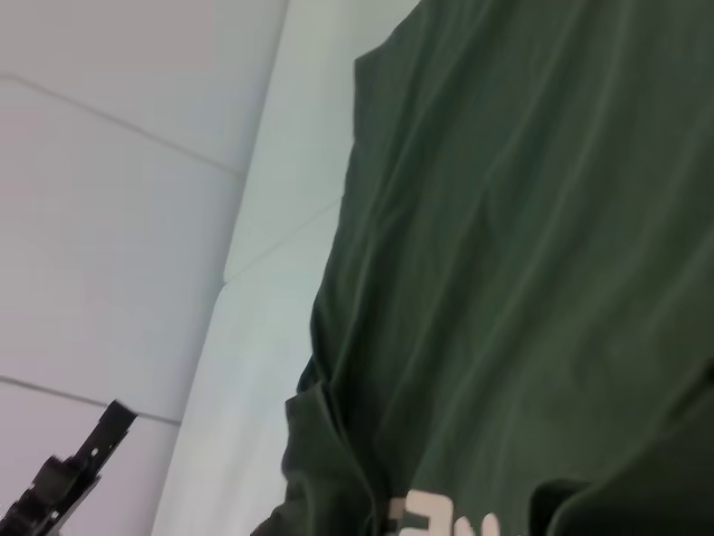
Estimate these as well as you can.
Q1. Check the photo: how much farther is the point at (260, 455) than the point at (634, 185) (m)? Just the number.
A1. 0.303

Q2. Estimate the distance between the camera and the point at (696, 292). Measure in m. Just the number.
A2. 0.274

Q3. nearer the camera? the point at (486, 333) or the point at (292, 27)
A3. point at (486, 333)

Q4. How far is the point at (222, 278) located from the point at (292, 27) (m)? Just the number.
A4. 0.434

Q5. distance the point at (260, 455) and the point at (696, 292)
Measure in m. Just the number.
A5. 0.452

